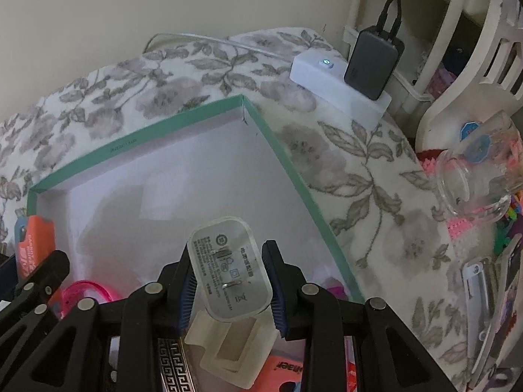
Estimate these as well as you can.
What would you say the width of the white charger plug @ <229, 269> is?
approx. 2.7cm
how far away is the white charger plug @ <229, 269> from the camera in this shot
approx. 8.6cm
